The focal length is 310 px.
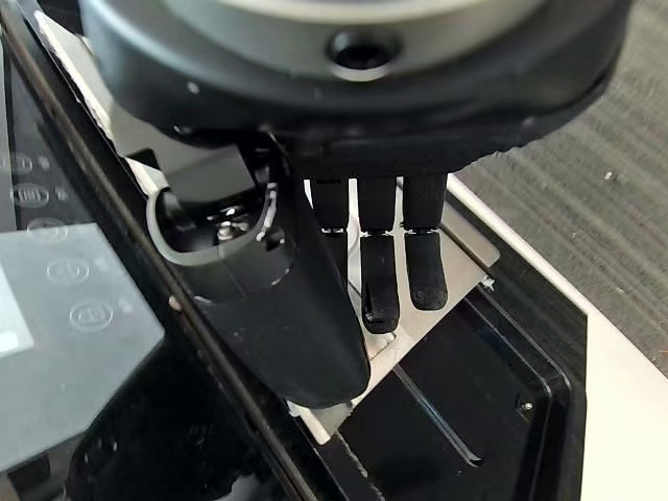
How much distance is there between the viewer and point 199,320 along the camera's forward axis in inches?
5.67

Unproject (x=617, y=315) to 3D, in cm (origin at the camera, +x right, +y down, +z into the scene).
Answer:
(50.8, 9.8, 56.8)

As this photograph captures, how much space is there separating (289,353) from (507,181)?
669 millimetres

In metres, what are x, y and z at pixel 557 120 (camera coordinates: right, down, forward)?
(0.041, -0.026, 0.059)

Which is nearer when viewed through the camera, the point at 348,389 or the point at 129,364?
the point at 348,389

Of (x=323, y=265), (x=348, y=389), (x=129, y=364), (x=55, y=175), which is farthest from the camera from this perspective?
(x=55, y=175)

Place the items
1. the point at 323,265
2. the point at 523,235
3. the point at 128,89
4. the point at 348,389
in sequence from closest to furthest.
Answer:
the point at 128,89
the point at 323,265
the point at 348,389
the point at 523,235

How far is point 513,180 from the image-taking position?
616 mm

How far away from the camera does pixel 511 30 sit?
4.2cm

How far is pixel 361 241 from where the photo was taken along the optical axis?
150 mm

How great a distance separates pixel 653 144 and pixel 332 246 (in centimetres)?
63.9

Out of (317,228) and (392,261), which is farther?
(392,261)

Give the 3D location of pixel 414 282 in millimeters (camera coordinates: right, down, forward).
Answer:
(38, 10, 151)

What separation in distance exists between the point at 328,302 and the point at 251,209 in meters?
0.03

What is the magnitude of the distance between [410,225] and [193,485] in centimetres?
13.2

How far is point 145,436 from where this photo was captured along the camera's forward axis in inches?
4.48

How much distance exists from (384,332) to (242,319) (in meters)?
0.09

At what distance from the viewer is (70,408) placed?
0.354 feet

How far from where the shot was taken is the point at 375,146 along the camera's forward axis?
6.2 cm

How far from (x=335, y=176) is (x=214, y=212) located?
39 mm

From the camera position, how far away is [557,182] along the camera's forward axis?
57.6cm

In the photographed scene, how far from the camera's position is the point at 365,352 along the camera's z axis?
106mm

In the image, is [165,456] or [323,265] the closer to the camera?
[323,265]
